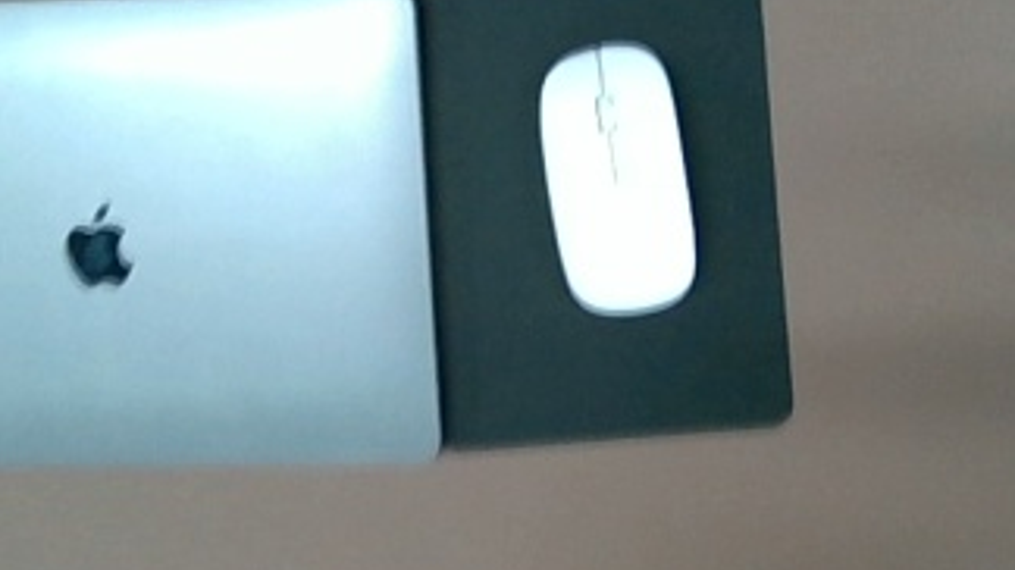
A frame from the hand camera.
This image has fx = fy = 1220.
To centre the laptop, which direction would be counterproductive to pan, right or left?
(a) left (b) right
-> (b)
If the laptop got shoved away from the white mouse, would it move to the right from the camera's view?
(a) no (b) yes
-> (a)
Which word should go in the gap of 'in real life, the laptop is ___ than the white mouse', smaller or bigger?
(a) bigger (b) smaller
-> (a)
